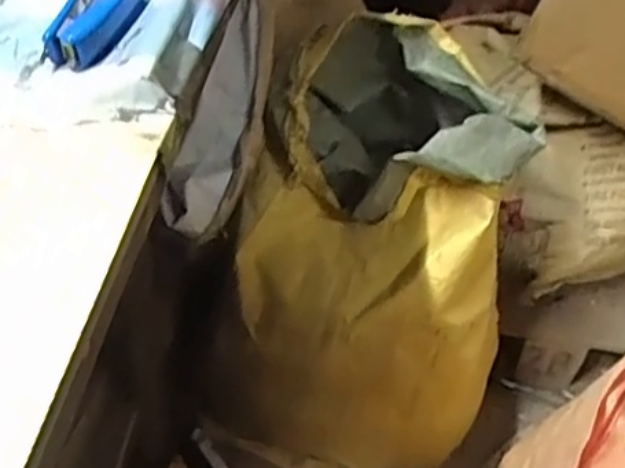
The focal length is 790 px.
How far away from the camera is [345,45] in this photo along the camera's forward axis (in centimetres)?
97.5

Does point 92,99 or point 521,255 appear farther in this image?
point 521,255

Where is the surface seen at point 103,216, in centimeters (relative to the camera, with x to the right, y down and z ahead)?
(-11.4, -1.0, 42.5)

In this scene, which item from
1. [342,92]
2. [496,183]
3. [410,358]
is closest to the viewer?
[496,183]

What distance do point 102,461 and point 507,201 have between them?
67.7 cm

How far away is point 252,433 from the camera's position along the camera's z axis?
3.270ft

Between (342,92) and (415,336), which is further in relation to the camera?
(342,92)

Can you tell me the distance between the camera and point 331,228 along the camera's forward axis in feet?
3.03

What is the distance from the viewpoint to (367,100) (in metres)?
1.02

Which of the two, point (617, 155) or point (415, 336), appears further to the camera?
point (617, 155)

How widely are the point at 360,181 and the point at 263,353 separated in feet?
0.75

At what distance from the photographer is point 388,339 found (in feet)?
2.95

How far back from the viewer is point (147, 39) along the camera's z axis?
1.566ft

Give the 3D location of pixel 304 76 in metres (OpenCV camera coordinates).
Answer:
(-0.009, -0.168, 0.842)

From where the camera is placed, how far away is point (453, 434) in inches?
40.05

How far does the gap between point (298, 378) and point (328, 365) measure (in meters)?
0.04

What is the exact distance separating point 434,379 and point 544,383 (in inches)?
11.46

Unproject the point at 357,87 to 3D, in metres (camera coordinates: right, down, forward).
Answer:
(0.058, -0.188, 1.013)

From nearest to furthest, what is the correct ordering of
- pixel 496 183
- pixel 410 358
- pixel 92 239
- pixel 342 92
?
pixel 92 239 < pixel 496 183 < pixel 410 358 < pixel 342 92

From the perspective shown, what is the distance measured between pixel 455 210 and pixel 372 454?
34.0 centimetres

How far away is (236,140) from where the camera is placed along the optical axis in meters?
0.86

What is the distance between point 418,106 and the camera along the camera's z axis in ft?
3.41

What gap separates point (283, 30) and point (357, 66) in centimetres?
10.8
